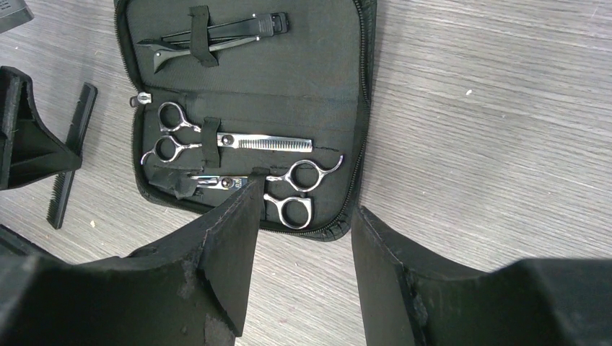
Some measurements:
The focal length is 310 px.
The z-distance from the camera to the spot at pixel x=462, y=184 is 21.2cm.
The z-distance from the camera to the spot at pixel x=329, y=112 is 23.1cm.
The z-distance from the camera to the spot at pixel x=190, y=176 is 27.5cm.
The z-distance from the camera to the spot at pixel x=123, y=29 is 25.7cm.
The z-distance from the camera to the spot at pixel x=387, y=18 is 21.7cm.
